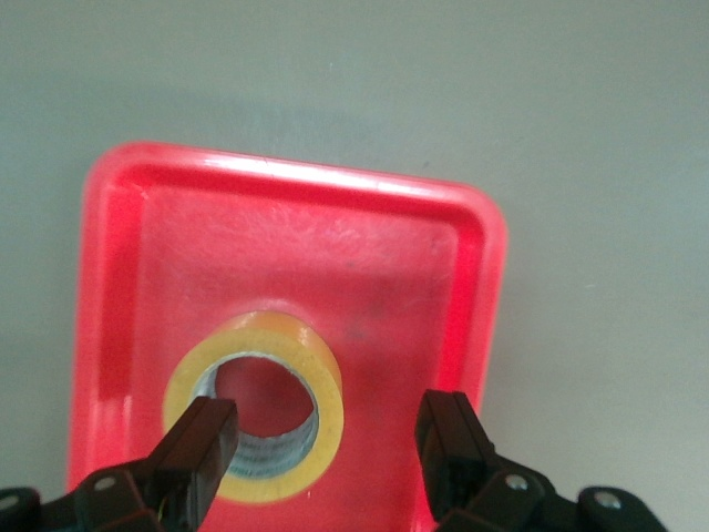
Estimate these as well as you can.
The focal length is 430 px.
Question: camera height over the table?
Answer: It's 301 millimetres up.

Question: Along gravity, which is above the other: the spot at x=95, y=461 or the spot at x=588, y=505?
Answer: It's the spot at x=588, y=505.

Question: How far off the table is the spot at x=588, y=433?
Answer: Its height is 0 millimetres.

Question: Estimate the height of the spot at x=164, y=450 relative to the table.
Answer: Its height is 184 millimetres.

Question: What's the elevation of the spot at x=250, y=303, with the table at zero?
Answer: Its height is 0 millimetres.

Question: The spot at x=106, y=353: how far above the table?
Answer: It's 21 millimetres up.

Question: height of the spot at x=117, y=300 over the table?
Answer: Its height is 15 millimetres.

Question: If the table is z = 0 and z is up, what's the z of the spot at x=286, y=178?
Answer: Its height is 20 millimetres.

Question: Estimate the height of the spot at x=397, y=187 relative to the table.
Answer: It's 23 millimetres up.

